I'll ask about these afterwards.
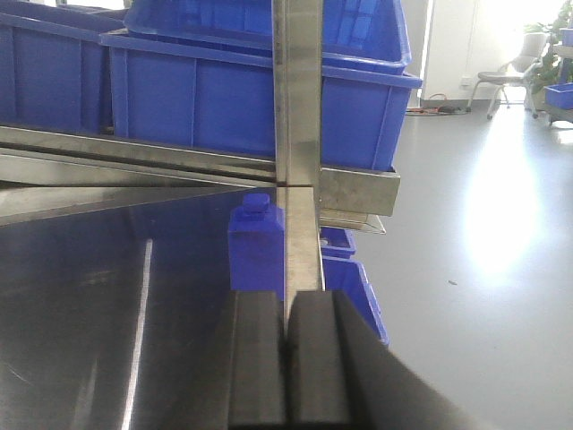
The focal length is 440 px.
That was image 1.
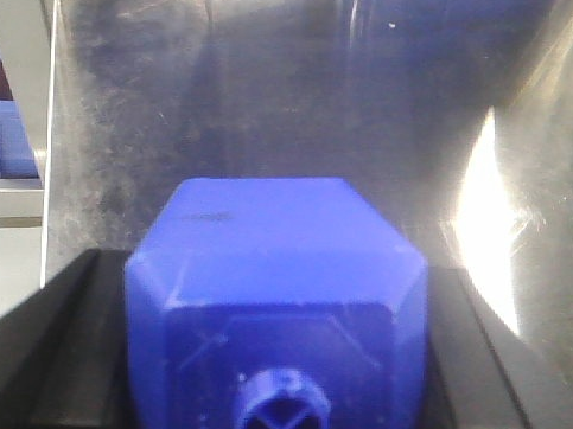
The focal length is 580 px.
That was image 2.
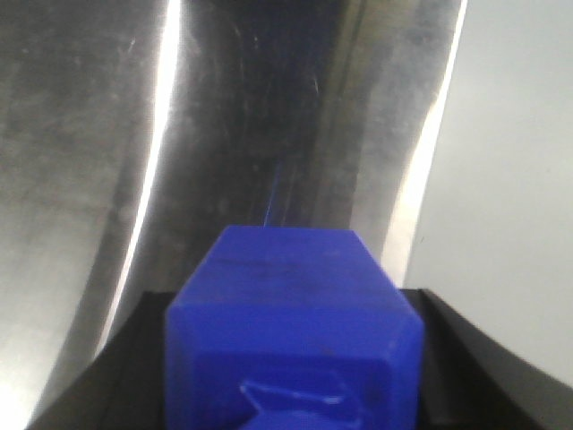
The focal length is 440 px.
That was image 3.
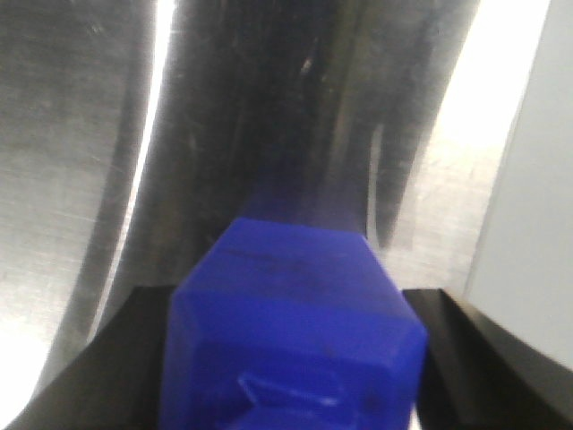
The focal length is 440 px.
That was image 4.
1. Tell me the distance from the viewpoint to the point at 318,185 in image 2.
approx. 13.1 cm
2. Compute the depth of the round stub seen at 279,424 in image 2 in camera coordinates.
approx. 7.9 cm
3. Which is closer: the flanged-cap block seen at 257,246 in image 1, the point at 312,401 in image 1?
the point at 312,401 in image 1
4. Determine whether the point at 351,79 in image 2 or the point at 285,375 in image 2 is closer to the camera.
the point at 285,375 in image 2
